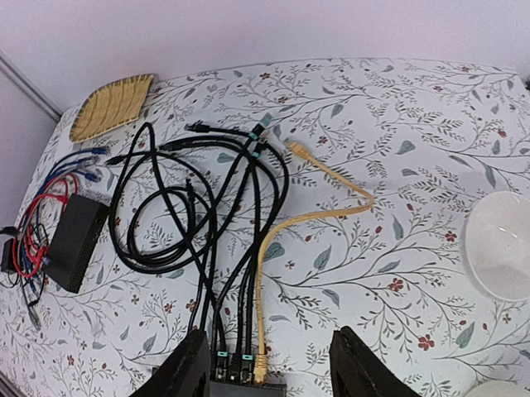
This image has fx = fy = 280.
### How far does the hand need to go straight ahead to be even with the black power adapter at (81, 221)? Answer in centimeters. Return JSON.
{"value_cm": 28.8}

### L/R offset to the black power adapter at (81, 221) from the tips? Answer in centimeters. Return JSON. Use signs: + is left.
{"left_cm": 31.1}

